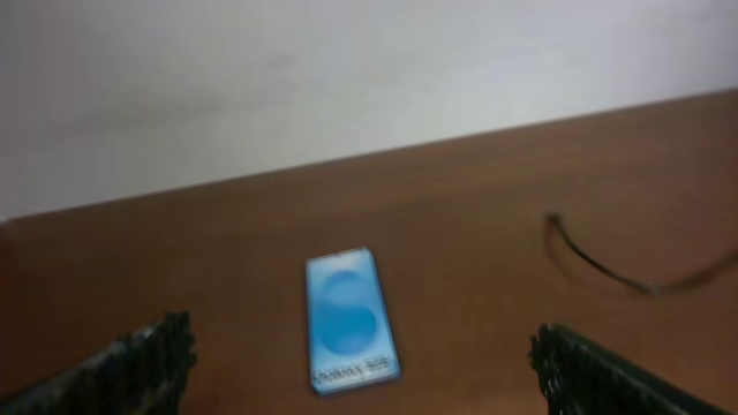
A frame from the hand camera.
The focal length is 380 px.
- the phone at x=354, y=362 real width (m): 0.075
- the phone at x=354, y=362 camera depth (m): 0.323
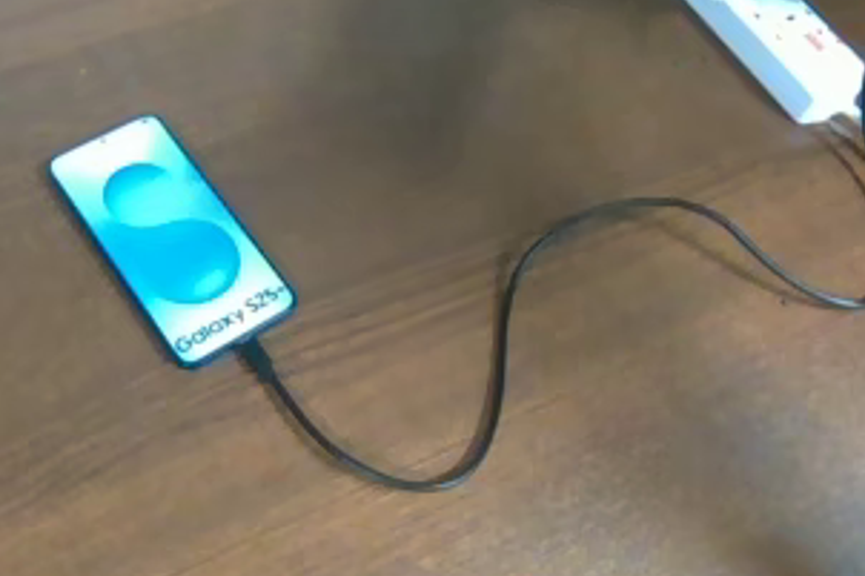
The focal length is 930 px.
- the phone at x=199, y=276 camera depth (m): 0.517
